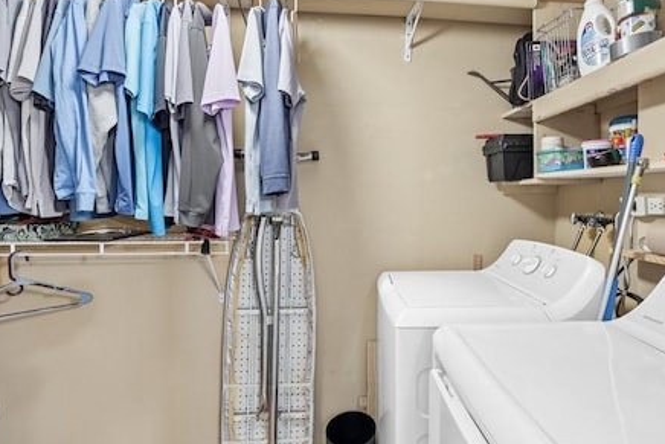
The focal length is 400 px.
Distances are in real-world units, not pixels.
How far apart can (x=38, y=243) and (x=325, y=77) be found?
1442 millimetres

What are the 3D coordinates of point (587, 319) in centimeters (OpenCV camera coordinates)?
(77, 29, 117)

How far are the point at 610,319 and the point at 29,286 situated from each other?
2.27m

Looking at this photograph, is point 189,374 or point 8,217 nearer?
point 8,217

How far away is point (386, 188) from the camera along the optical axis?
1979 millimetres

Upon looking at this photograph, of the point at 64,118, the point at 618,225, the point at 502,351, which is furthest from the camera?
the point at 64,118

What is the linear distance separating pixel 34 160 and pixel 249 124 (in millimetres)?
743

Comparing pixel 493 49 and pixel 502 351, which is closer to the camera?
pixel 502 351

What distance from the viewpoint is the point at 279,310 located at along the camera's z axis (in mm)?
1868

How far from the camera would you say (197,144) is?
149 cm

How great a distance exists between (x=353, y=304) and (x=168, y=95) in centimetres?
122

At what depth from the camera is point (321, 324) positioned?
1.98 metres

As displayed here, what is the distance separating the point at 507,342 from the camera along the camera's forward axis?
34.4 inches

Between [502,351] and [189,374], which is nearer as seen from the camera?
[502,351]

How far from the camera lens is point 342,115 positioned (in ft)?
6.41

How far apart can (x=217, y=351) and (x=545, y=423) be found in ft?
5.45

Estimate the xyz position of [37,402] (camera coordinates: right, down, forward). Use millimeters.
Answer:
(-1345, 824, 1910)

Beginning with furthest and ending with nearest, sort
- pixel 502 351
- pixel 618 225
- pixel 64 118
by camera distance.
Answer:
pixel 64 118 > pixel 618 225 > pixel 502 351

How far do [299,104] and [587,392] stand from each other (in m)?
1.29

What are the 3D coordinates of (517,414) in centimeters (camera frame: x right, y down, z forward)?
(28, 29, 60)

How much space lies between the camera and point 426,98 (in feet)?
6.51

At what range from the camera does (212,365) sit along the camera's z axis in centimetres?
195

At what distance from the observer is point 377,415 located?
177 cm
